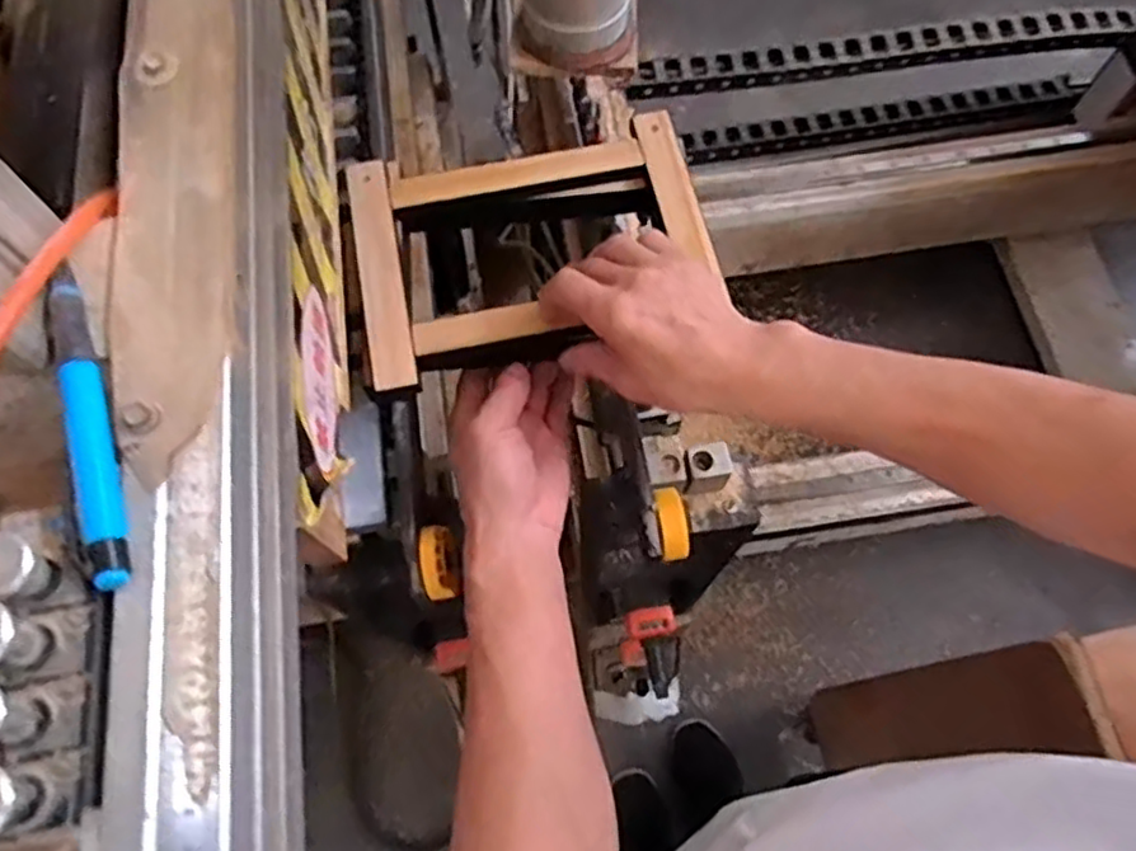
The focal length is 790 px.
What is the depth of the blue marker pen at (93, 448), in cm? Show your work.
Opposite edges: (63, 265), (114, 591)
True span across the view ~ 11.0 cm
Span in pixels = sqrt((114 - 63)**2 + (591 - 265)**2) = 330 px
Depth = focal length * true span / span in pixels = 790 * 11.0 / 330 = 26.3 cm
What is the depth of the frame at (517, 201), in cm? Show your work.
Opposite edges: (358, 281), (704, 220)
True span across the view ~ 24.6 cm
Span in pixels = sqrt((704 - 358)**2 + (281 - 220)**2) = 351 px
Depth = focal length * true span / span in pixels = 790 * 24.6 / 351 = 55.4 cm
